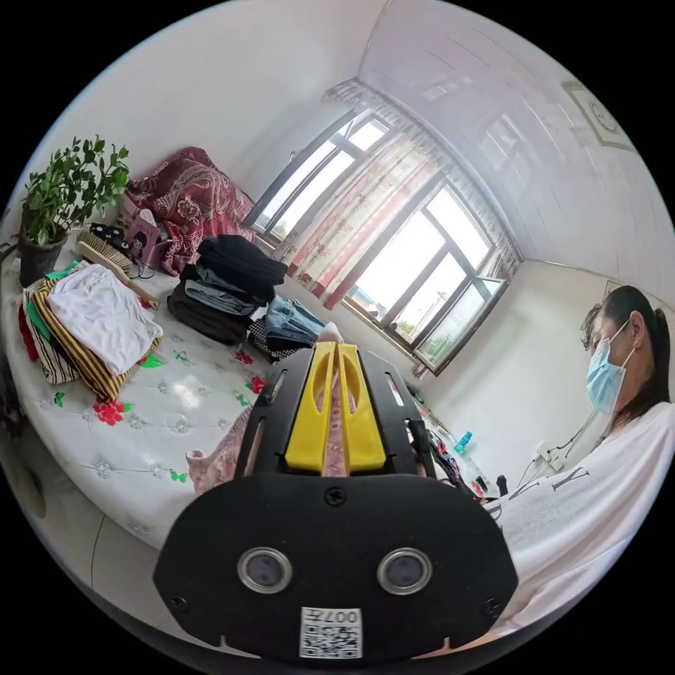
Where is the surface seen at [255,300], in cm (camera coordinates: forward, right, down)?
(98.9, -44.5, -22.8)

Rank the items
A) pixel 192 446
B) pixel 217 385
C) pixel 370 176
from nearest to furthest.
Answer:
pixel 192 446, pixel 217 385, pixel 370 176

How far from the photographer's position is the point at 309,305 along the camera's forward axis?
2.391 m

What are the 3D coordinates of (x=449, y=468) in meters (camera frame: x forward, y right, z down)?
(1.107, 0.791, 0.894)

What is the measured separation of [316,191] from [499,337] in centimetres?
335.1

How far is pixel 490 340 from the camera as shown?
249.8cm

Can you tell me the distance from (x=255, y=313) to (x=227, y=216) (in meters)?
1.030

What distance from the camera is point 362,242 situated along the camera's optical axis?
7.368ft

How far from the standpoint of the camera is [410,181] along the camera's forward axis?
2.028 meters

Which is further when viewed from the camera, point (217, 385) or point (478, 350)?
point (478, 350)

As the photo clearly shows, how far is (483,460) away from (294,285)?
10.498ft

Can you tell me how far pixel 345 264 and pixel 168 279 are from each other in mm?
1903

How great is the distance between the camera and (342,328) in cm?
250.3

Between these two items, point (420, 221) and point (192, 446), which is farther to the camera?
point (420, 221)

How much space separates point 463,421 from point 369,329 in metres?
1.876

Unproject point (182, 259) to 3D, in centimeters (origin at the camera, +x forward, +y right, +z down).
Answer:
(100.6, -104.7, -55.7)

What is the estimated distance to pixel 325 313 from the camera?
8.108 ft

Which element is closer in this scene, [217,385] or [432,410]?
[217,385]

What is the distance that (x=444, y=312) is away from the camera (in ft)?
9.886

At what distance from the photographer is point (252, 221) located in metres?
1.624

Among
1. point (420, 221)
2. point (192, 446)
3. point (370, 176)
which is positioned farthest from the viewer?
point (420, 221)

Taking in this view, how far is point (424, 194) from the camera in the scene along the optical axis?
2077mm

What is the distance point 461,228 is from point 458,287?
103.2cm
